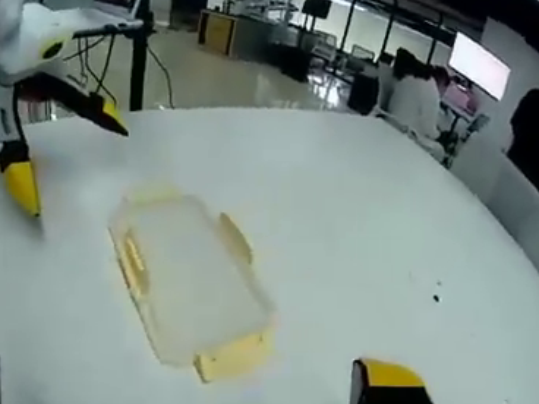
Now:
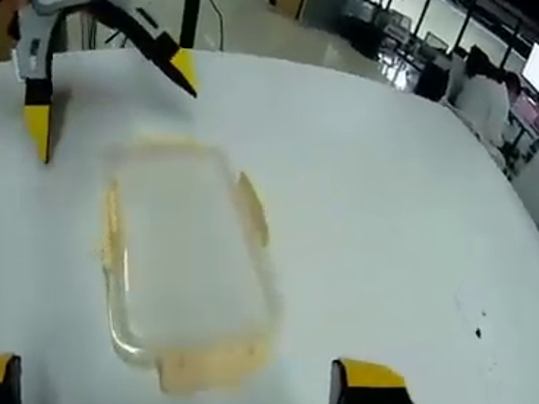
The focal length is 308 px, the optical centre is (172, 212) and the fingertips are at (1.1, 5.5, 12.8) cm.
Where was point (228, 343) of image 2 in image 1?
[242, 338]
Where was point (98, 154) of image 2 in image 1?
[92, 212]
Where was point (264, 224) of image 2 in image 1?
[248, 249]
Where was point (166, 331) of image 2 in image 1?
[194, 339]
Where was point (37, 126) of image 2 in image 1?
[21, 185]
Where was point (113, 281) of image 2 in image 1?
[147, 309]
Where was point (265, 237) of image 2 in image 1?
[250, 258]
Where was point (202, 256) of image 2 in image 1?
[206, 280]
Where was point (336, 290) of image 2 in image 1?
[313, 289]
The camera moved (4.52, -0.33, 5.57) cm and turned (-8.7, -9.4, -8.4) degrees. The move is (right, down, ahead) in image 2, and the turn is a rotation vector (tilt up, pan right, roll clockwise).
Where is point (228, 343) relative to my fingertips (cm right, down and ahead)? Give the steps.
Match in image 1: (242, 338)
Lens distortion: large, but it mostly cancels out here
Without the rotation = (242, 338) rotated by (8.7, 9.4, 8.4) degrees = (276, 303)
Parallax in x = 276 - 228 = 48 px
Pixels from centre = 276 - 172 = 104 px
Depth = (focal length · move right - pixels from centre · move ahead) / parallax = (308 · 4.52 - 104 · 5.57) / 48 = (1392.16 - 579.28) / 48 = 812.88 / 48 = 16.9 cm
Right of the camera ≈ 3.4 cm
Down from the camera ≈ 7.7 cm
From the fingertips = (right, down, depth) - fingertips = (3.4, 7.7, 16.9) - (1.1, 5.5, 12.8) = (2.3, 2.2, 4.1) cm
If I closed now, would that point be between the fingertips? no
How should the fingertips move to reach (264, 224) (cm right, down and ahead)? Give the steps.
Match in image 1: (248, 249)
Lens distortion: small
Without the rotation = (248, 249) rotated by (8.7, 9.4, 8.4) degrees = (300, 218)
Parallax in x = 300 - 264 = 36 px
Pixels from centre = 300 - 172 = 128 px
Depth = (focal length · move right - pixels from centre · move ahead) / parallax = (308 · 4.52 - 128 · 5.57) / 36 = (1392.16 - 712.96) / 36 = 679.2 / 36 = 18.9 cm
Right of the camera ≈ 5.8 cm
Down from the camera ≈ 0.7 cm
From the fingertips = (right, down, depth) - fingertips = (5.8, 0.7, 18.9) - (1.1, 5.5, 12.8) = (4.7, -4.8, 6.1) cm
If I closed now, would that point be between the fingertips? no
